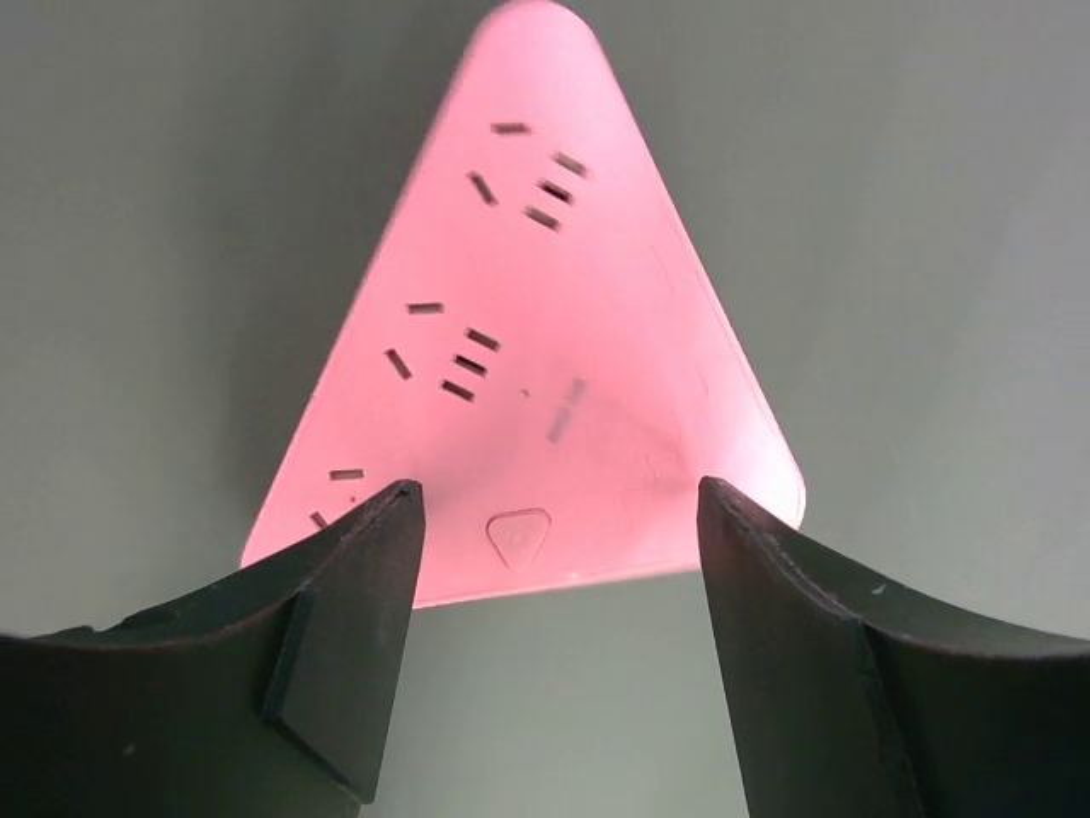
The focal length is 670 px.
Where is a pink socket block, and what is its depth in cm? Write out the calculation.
Pixel: (539, 362)
Opposite edges: (368, 269), (792, 460)
Apparent size = sqrt((792 - 368)^2 + (460 - 269)^2) = 465 px
Actual size: about 11.0 cm
Depth = focal length * actual size / apparent size = 670 * 11.0 / 465 = 15.8 cm
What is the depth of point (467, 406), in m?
0.15
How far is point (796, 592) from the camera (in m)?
0.09
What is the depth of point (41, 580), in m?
0.17
